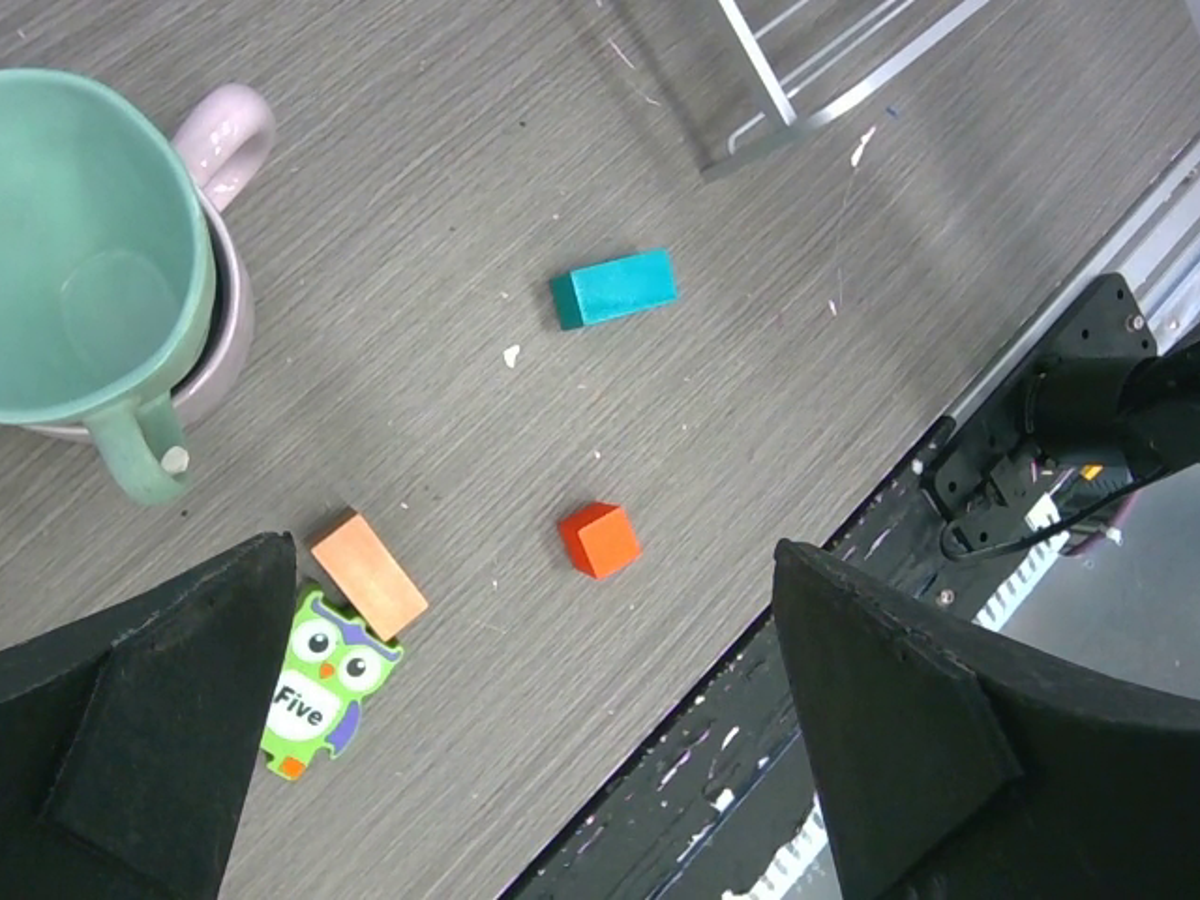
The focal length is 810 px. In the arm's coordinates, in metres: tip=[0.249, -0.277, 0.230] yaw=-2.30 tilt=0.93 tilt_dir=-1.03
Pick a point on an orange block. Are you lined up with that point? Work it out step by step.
Orange block: at (597, 529)
Going straight down, the gripper lands at: (355, 494)
Error right in the image ~ 0.103 m
Error up in the image ~ -0.016 m
Image right, in the arm's axes = (cos(yaw), sin(yaw)) = (cos(-2.30), sin(-2.30)) = (-0.666, -0.746)
Image up, in the arm's axes = (-sin(yaw), cos(yaw)) = (0.746, -0.666)
Move = error right * image right + error up * image up = 0.103 * (-0.666, -0.746) + (-0.016) * (0.746, -0.666) = (-0.081, -0.066) m
Goal = tip + move = (0.249, -0.277) + (-0.081, -0.066) = (0.168, -0.343) m
Distance to move = sqrt((-0.081)**2 + (-0.066)**2) = 0.104 m
Lined up (within 0.02 m)? 0.104 >= 0.02, so no
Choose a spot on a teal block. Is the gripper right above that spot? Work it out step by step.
Teal block: at (602, 291)
Going straight down, the gripper lands at: (355, 494)
Error right in the image ~ 0.103 m
Error up in the image ~ 0.089 m
Image right, in the arm's axes = (cos(yaw), sin(yaw)) = (cos(-2.30), sin(-2.30)) = (-0.666, -0.746)
Image up, in the arm's axes = (-sin(yaw), cos(yaw)) = (0.746, -0.666)
Move = error right * image right + error up * image up = 0.103 * (-0.666, -0.746) + 0.089 * (0.746, -0.666) = (-0.002, -0.136) m
Goal = tip + move = (0.249, -0.277) + (-0.002, -0.136) = (0.247, -0.413) m
Distance to move = sqrt((-0.002)**2 + (-0.136)**2) = 0.136 m
Lined up (within 0.02 m)? 0.136 >= 0.02, so no
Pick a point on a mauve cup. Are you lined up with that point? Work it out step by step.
Mauve cup: at (222, 139)
Going straight down, the gripper lands at: (355, 494)
Error right in the image ~ -0.054 m
Error up in the image ~ 0.116 m
Image right, in the arm's axes = (cos(yaw), sin(yaw)) = (cos(-2.30), sin(-2.30)) = (-0.666, -0.746)
Image up, in the arm's axes = (-sin(yaw), cos(yaw)) = (0.746, -0.666)
Move = error right * image right + error up * image up = -0.054 * (-0.666, -0.746) + 0.116 * (0.746, -0.666) = (0.122, -0.037) m
Goal = tip + move = (0.249, -0.277) + (0.122, -0.037) = (0.371, -0.314) m
Distance to move = sqrt(0.122**2 + (-0.037)**2) = 0.127 m
Lined up (within 0.02 m)? 0.127 >= 0.02, so no
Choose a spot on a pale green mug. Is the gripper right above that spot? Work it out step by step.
Pale green mug: at (23, 263)
Going straight down, the gripper lands at: (355, 494)
Error right in the image ~ -0.109 m
Error up in the image ~ 0.074 m
Image right, in the arm's axes = (cos(yaw), sin(yaw)) = (cos(-2.30), sin(-2.30)) = (-0.666, -0.746)
Image up, in the arm's axes = (-sin(yaw), cos(yaw)) = (0.746, -0.666)
Move = error right * image right + error up * image up = -0.109 * (-0.666, -0.746) + 0.074 * (0.746, -0.666) = (0.128, 0.032) m
Goal = tip + move = (0.249, -0.277) + (0.128, 0.032) = (0.377, -0.245) m
Distance to move = sqrt(0.128**2 + 0.032**2) = 0.132 m
Lined up (within 0.02 m)? 0.132 >= 0.02, so no
